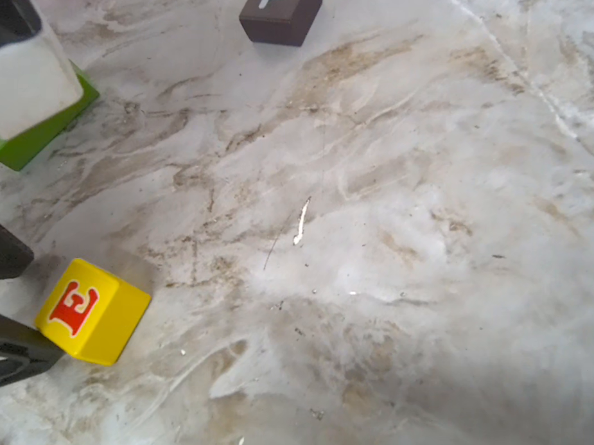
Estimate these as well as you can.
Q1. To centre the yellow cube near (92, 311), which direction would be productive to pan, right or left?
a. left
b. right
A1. a.

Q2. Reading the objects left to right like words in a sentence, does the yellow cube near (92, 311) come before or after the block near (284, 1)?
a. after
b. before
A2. b.

